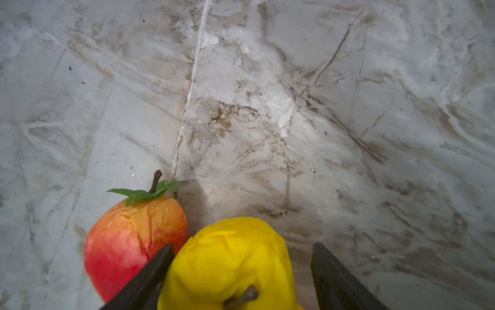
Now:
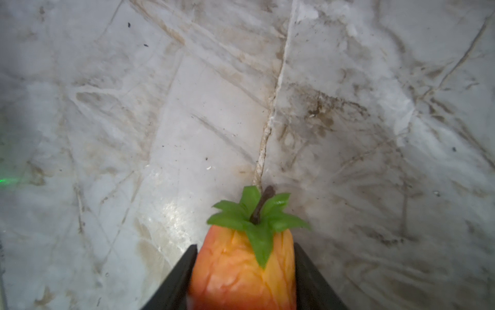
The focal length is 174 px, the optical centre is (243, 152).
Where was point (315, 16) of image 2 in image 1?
[216, 41]
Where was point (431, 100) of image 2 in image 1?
[308, 96]
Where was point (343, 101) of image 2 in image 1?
[239, 107]
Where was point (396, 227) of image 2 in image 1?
[281, 202]
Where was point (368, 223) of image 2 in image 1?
[259, 202]
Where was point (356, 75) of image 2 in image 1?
[248, 84]
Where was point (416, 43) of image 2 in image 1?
[295, 52]
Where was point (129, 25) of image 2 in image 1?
[70, 68]
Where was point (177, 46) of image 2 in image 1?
[108, 80]
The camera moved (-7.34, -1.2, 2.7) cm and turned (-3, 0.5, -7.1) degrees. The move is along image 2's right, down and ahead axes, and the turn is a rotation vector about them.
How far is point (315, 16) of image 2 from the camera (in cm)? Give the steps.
Same point in image 1: (216, 41)
Lens distortion: small, but non-square pixels can throw off triangulation
Depth ~ 14.1 cm
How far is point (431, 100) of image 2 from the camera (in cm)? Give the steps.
Same point in image 1: (308, 96)
Lens distortion: small
With the camera's turn undone = (308, 96) rotated by (3, -0.5, 7.1) degrees = (314, 95)
Parallax in x = 314 - 431 = -117 px
Pixels from centre = 314 - 243 = 71 px
Depth = (focal length * move right - pixels from centre * move ahead) / parallax = (174 * (-7.34) - 71 * 2.7) / (-117) = (-1277.16 - 191.7) / (-117) = -1468.86 / (-117) = 12.6 cm
